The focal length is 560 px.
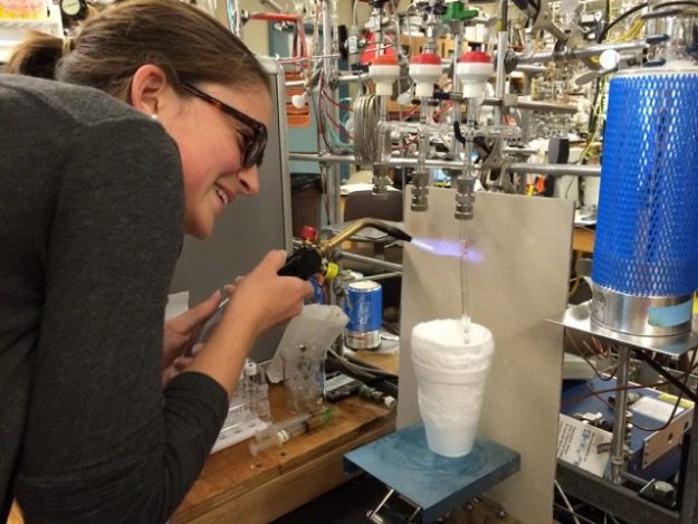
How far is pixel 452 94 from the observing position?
3.49ft

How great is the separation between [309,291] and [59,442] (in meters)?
0.46

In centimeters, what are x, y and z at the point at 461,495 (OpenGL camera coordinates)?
(18, -37, -88)

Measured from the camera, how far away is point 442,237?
112 centimetres

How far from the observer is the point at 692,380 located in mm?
1255

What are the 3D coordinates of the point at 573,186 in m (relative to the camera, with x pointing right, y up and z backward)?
(1.15, 0.39, -2.84)

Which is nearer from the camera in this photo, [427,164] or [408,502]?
[408,502]

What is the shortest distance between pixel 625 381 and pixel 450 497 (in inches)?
14.3

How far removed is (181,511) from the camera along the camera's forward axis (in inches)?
39.5

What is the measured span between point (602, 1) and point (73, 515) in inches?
90.4

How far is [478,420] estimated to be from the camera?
3.45 ft

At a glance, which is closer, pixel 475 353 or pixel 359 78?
pixel 475 353

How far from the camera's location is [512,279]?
1.00 meters

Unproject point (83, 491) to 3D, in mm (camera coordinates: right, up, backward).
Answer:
(-232, -199, -484)

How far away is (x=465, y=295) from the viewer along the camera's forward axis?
108 cm

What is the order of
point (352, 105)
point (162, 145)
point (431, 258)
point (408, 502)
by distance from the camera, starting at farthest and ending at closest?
point (352, 105), point (431, 258), point (408, 502), point (162, 145)

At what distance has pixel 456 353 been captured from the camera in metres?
0.89

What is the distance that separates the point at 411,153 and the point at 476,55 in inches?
23.8

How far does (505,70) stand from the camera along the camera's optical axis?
3.63 feet

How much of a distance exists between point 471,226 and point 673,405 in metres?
0.71

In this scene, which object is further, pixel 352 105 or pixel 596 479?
pixel 352 105

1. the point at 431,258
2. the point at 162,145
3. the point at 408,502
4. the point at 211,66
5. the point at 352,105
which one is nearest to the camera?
the point at 162,145

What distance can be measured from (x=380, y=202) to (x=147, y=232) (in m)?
1.86
